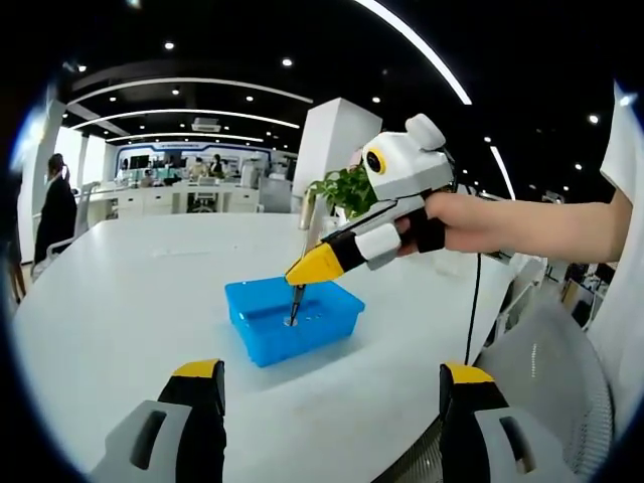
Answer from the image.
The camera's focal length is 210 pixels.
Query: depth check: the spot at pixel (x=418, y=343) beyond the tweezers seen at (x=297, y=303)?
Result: yes
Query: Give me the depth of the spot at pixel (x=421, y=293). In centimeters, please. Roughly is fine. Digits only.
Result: 50
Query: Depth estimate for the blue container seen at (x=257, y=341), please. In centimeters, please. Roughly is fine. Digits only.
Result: 20
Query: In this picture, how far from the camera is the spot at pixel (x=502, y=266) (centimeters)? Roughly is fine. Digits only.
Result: 111
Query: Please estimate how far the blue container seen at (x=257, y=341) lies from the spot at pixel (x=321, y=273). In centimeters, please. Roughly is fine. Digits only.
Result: 11
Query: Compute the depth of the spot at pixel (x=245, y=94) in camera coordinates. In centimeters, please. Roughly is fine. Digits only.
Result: 264
